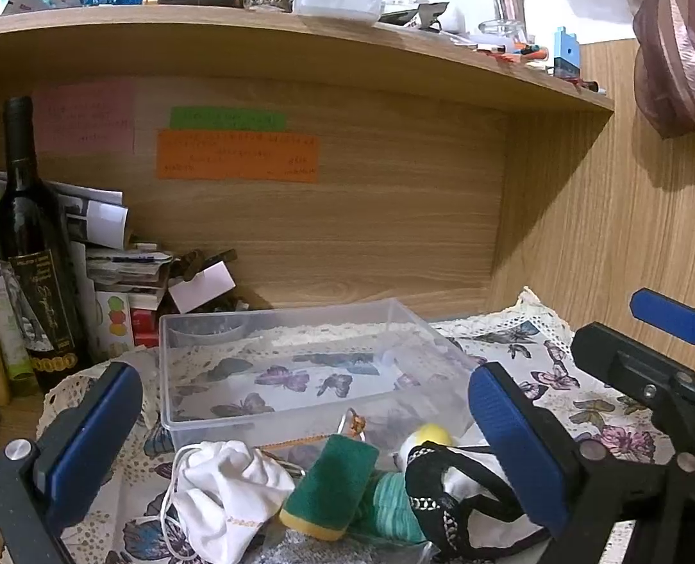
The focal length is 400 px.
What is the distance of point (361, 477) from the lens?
215 millimetres

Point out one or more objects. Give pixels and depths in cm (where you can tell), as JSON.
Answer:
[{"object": "green-and-yellow sponge", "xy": [331, 487], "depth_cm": 20.6}, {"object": "white drawstring pouch", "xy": [229, 493], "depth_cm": 19.0}, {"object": "clear plastic bin", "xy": [306, 352]}, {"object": "dark wine bottle", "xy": [30, 250], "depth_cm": 24.0}, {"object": "cluttered shelf", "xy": [242, 32], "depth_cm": 24.3}]

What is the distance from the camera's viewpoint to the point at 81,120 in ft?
1.207

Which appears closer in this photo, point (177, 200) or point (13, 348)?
point (13, 348)

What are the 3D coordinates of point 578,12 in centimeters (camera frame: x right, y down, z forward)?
(37.3, -39.9, 42.3)

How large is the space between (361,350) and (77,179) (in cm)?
41.3

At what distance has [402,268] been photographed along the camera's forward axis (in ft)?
1.945

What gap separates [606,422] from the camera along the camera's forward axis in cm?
34.4

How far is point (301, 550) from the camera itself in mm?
189

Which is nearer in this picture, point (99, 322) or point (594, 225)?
point (99, 322)

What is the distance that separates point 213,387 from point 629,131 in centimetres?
56.0

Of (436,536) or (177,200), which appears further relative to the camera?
(177,200)

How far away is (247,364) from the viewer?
0.417 meters

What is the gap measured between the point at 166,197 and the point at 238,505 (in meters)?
0.379

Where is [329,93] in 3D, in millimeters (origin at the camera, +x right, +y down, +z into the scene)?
(-19, -243, 469)

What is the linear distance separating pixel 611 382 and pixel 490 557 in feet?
0.550

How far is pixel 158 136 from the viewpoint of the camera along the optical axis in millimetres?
413

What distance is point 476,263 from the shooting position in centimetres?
64.0
